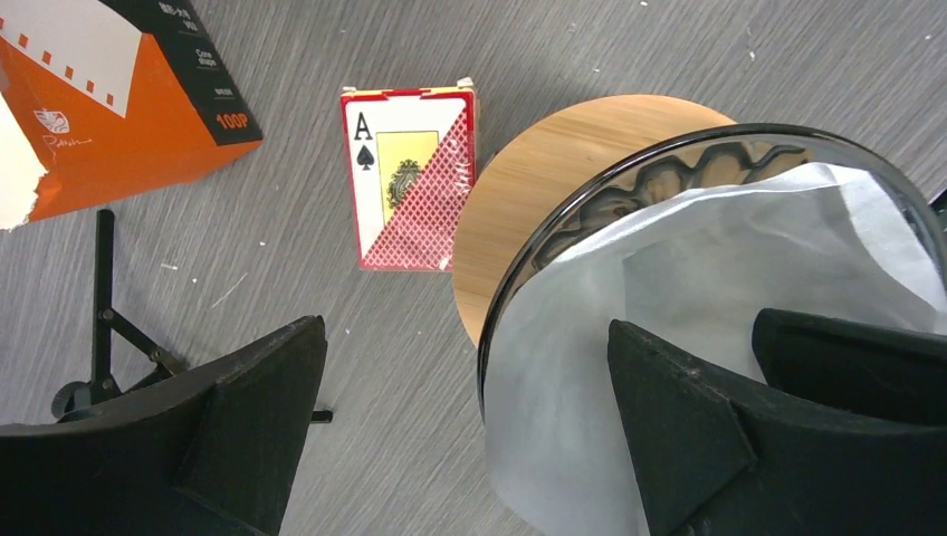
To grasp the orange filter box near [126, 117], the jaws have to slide left.
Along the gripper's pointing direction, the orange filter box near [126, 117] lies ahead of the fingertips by 7.6 centimeters.
